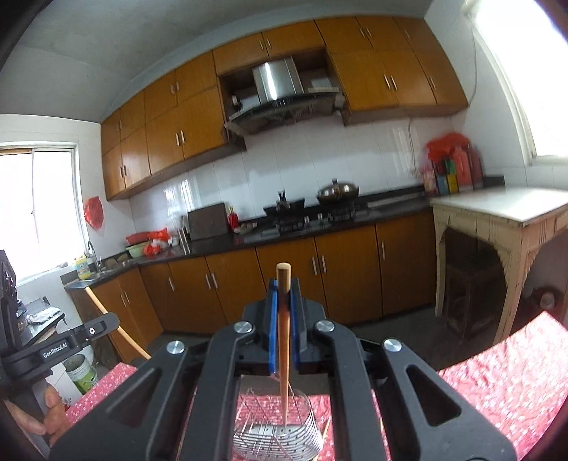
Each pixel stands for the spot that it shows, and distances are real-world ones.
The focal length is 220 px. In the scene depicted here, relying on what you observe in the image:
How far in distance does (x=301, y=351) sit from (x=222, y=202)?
6.354 ft

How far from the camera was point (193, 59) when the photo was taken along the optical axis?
1359mm

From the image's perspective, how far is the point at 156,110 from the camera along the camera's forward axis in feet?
4.935

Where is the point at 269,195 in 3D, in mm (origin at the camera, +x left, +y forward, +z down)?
(115, 1855, -311)

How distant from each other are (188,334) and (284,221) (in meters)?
1.310

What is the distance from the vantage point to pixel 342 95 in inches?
51.27

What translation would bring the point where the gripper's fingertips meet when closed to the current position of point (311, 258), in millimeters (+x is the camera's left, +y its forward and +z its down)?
(-169, 1179, 129)

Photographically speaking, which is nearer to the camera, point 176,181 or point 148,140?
point 148,140

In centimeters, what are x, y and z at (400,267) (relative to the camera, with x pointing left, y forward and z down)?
(-74.0, 122.5, 22.6)

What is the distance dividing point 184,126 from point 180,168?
391 mm

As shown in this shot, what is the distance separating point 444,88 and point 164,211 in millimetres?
2899

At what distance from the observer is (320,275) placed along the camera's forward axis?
1.321m

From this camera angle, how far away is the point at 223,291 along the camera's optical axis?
1.460 m

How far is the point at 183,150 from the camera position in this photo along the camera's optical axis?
1528mm

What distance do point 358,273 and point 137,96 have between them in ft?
8.316

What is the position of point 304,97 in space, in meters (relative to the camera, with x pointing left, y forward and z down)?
(-0.145, 1.252, -0.893)

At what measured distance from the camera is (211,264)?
1433 mm

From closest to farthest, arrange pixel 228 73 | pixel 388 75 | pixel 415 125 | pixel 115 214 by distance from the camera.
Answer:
pixel 388 75 → pixel 228 73 → pixel 415 125 → pixel 115 214

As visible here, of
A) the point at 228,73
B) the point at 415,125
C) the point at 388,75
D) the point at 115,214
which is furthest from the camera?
the point at 115,214

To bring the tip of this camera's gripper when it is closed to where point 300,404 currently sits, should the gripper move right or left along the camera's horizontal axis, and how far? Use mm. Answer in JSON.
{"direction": "right", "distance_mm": 31}

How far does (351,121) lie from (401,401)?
1.795m

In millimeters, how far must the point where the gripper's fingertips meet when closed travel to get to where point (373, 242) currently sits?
1222

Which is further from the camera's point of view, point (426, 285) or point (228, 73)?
point (228, 73)

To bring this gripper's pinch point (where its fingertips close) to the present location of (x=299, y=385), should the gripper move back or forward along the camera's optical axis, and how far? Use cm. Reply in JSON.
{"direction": "forward", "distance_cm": 84.8}

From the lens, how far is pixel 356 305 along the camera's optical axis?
132.8 centimetres

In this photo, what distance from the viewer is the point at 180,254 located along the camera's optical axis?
1547 mm

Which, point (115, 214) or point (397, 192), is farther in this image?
point (115, 214)
